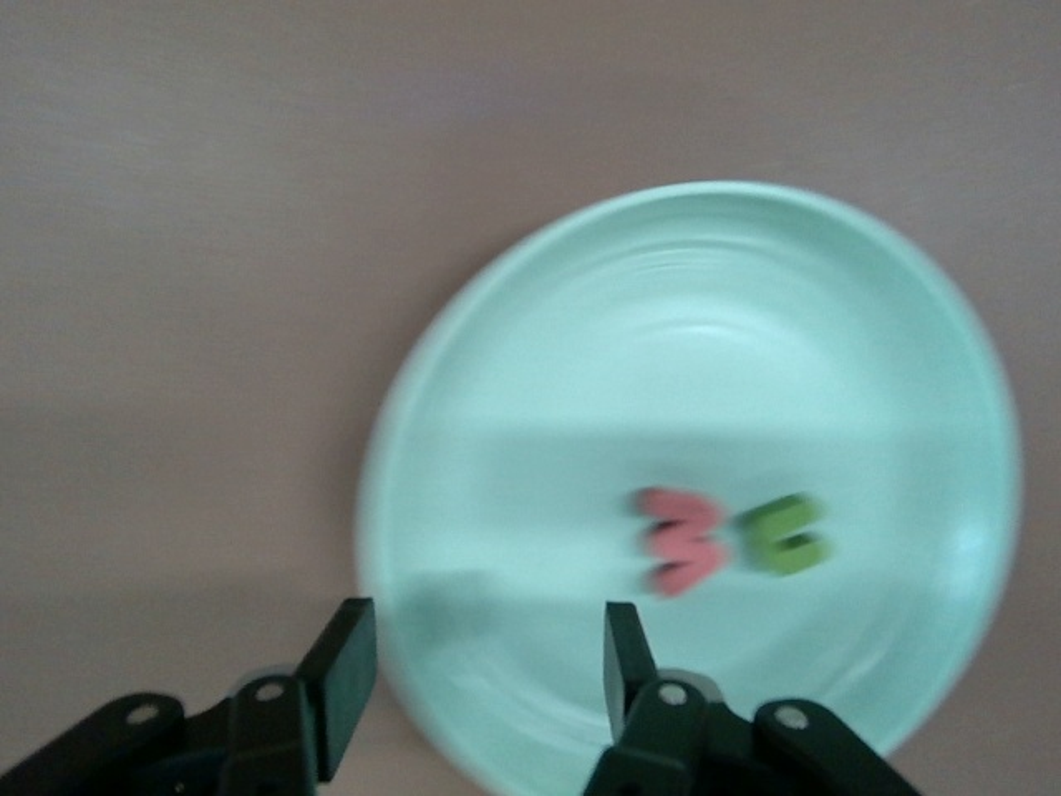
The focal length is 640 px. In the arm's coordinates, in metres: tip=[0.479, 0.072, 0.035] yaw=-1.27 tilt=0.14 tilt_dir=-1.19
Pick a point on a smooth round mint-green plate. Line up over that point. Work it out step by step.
Smooth round mint-green plate: pixel (741, 344)
Spot straight below the gripper: (483, 582)
Offset right in the picture ≈ 0.082 m
Offset up in the picture ≈ 0.072 m
Picture right, in the arm's axes = (cos(yaw), sin(yaw)) = (cos(-1.27), sin(-1.27)) = (0.296, -0.955)
Picture up, in the arm's axes = (-sin(yaw), cos(yaw)) = (0.955, 0.296)
Move = offset right × picture right + offset up × picture up = 0.082 × (0.296, -0.955) + 0.072 × (0.955, 0.296) = (0.093, -0.057) m
Target = tip + move = (0.479, 0.072) + (0.093, -0.057) = (0.572, 0.015) m
Distance to move = √(0.093² + (-0.057)²) = 0.109 m
Already lined up (within 0.02 m)? 0.109 ≥ 0.02, so no
